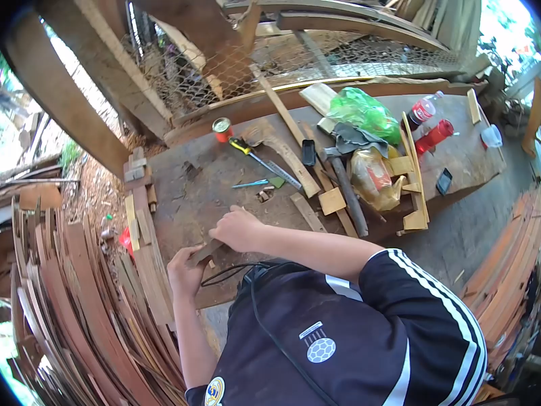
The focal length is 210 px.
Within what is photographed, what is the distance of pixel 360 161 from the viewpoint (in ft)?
2.34

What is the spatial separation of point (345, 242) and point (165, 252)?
71.8 centimetres

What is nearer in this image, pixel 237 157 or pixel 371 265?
pixel 371 265

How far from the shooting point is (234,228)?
41.9 cm

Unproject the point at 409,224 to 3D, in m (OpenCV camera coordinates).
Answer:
(0.556, 0.084, 0.693)

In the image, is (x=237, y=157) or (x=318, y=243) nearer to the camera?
(x=318, y=243)

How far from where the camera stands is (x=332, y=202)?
2.401 feet

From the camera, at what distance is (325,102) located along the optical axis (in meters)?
0.85

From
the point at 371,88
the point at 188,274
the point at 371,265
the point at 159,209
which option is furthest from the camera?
the point at 371,88

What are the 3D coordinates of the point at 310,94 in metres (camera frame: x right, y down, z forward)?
(0.181, -0.501, 0.856)

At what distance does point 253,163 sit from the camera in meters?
0.81

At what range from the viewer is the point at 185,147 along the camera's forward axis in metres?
0.84

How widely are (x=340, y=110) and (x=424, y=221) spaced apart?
1.940ft

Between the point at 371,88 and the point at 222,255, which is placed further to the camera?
the point at 371,88

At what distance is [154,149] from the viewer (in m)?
1.40

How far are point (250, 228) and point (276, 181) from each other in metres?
0.41

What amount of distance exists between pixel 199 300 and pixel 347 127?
91.3 cm

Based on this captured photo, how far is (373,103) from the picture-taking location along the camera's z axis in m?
0.80

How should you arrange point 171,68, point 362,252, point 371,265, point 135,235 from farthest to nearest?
1. point 171,68
2. point 135,235
3. point 362,252
4. point 371,265

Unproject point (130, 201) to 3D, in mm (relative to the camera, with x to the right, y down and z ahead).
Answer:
(-589, -10, 730)

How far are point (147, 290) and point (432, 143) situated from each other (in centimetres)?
136.6

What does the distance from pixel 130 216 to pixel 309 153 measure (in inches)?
30.55

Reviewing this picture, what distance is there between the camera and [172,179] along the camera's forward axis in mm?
800
